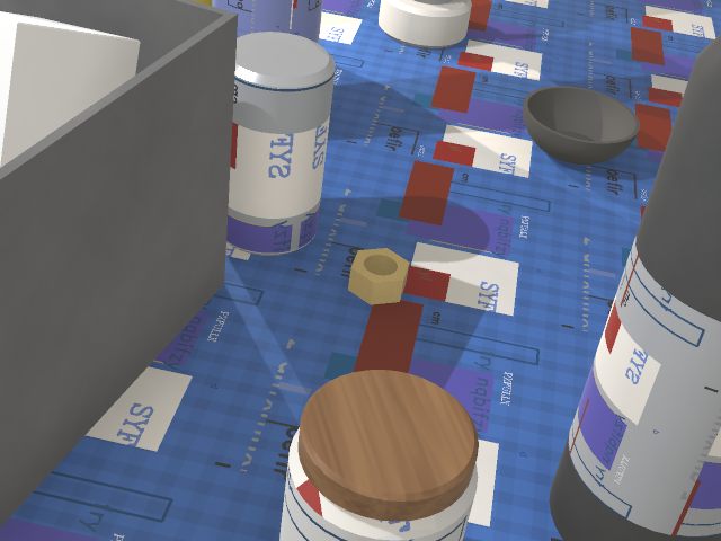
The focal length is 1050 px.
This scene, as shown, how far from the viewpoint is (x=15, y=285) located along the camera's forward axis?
16.22 inches

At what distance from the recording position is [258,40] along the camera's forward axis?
609 millimetres

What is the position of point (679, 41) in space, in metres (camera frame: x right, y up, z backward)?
(0.304, 0.218, -0.996)

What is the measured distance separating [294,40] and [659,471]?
326 mm

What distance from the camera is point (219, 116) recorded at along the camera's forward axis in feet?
1.764

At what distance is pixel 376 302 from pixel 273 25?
0.689ft

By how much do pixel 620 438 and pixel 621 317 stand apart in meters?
0.053

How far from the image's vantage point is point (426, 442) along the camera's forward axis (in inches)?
15.66

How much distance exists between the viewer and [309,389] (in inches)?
21.95

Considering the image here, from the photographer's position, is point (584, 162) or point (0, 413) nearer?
point (0, 413)

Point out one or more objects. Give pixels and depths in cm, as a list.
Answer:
- nut (379, 276): 61.6 cm
- bowl (579, 122): 81.8 cm
- jar (381, 462): 38.7 cm
- can (277, 141): 59.4 cm

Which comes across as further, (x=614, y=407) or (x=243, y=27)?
(x=243, y=27)

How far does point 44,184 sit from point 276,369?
0.647ft

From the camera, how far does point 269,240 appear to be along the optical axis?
0.636m

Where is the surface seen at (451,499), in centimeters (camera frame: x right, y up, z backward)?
(3.4, -8.5, -38.9)

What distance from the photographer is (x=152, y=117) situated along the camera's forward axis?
472 millimetres

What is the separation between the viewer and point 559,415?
564 millimetres

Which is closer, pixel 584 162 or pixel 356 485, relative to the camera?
pixel 356 485
